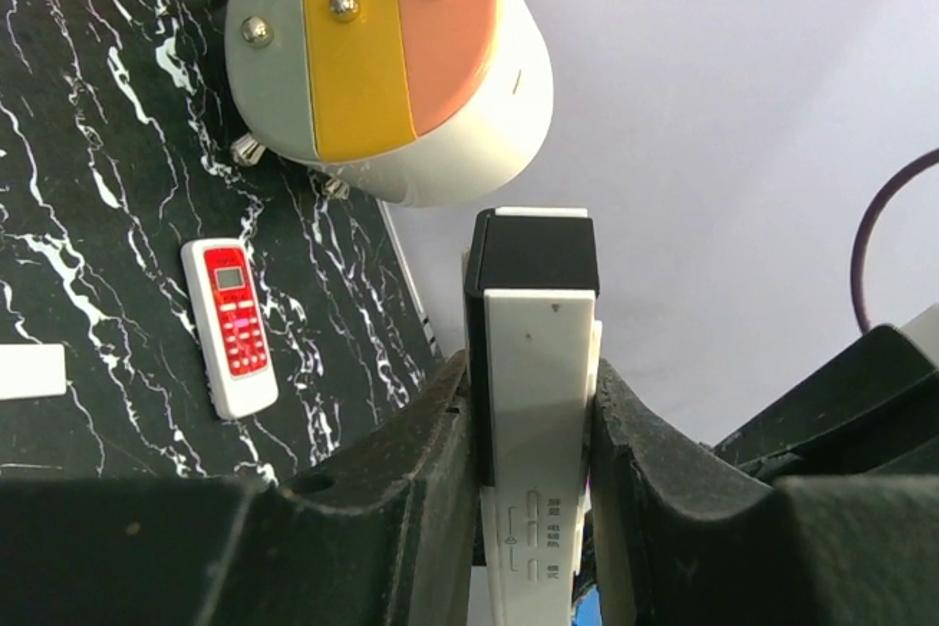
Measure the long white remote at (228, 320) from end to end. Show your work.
True size ~ 13.4 cm
Endpoints: (210, 238), (249, 414)
Size in the image = sqrt((249 - 210)**2 + (414 - 238)**2) = 180 px
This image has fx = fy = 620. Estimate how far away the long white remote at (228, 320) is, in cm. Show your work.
Depth = focal length * true size / size in the image = 620 * 13.4 / 180 = 46.2 cm
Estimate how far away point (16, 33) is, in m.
0.358
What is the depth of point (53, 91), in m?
0.374
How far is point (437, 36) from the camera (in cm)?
45.4
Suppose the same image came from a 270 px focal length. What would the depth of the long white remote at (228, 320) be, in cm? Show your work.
Depth = focal length * true size / size in the image = 270 * 13.4 / 180 = 20.1 cm
